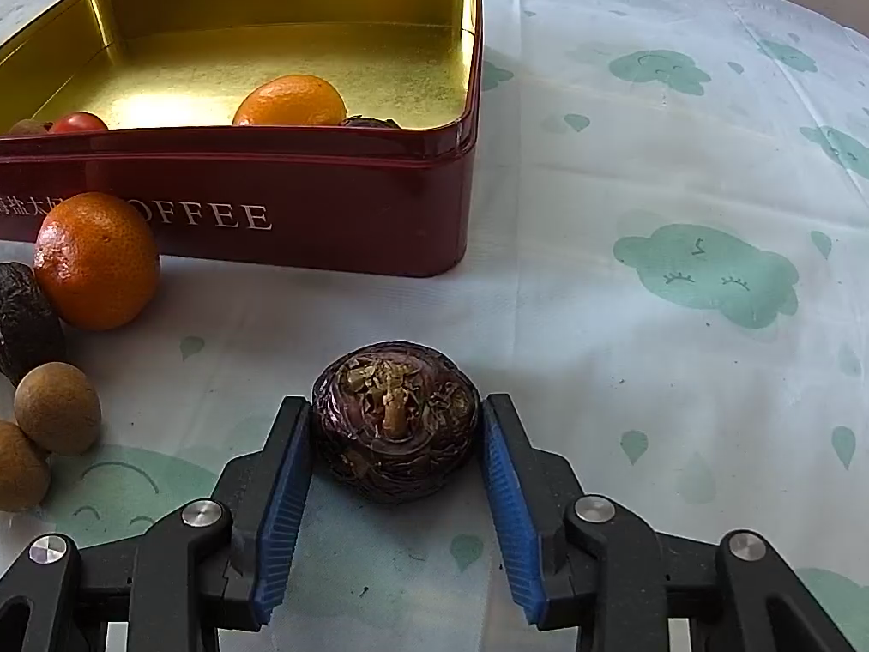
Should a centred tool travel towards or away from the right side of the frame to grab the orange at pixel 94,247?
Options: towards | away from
away from
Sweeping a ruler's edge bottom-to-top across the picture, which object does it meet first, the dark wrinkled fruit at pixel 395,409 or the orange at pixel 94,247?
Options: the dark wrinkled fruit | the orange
the dark wrinkled fruit
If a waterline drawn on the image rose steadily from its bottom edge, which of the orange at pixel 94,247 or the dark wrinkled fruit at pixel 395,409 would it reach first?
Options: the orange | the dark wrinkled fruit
the dark wrinkled fruit
